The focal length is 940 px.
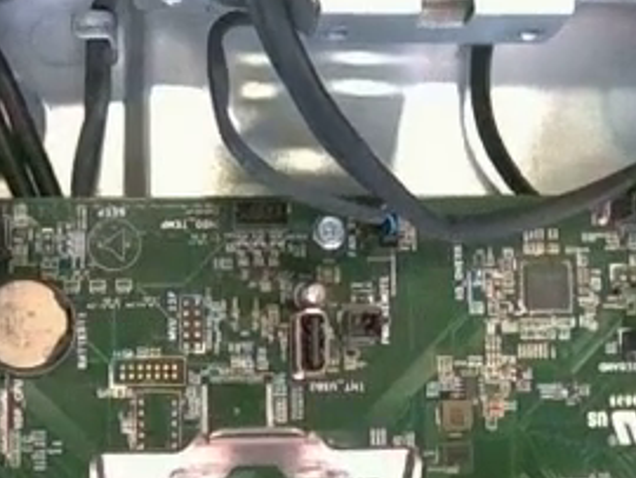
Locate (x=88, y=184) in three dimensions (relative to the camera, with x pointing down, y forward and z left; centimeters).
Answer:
(-1.3, 23.1, 5.7)

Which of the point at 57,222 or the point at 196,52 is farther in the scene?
the point at 196,52

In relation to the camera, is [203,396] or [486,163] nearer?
[203,396]

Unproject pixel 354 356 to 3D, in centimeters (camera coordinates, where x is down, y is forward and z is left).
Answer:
(2.8, 22.0, -0.8)

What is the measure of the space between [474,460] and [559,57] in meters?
0.11

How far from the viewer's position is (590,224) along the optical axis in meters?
0.23

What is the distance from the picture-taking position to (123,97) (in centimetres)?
24.0

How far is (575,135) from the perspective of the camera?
25.0cm

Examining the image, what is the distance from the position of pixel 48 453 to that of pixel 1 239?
51mm

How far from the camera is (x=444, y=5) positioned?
0.15m

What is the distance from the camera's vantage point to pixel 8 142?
0.749ft

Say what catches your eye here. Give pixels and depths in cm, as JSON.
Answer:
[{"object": "cpu cover", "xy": [255, 453], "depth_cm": 21.0}]

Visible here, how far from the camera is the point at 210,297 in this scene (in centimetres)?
21.8

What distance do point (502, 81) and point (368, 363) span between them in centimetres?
8.3

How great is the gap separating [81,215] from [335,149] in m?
0.07

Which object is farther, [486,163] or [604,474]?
[486,163]

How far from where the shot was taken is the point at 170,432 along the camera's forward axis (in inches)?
8.31

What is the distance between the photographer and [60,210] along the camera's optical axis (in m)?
0.22
